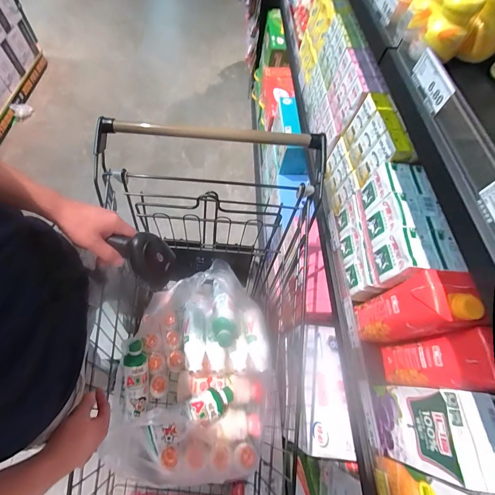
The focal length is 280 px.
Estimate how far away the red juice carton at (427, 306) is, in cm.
44.1
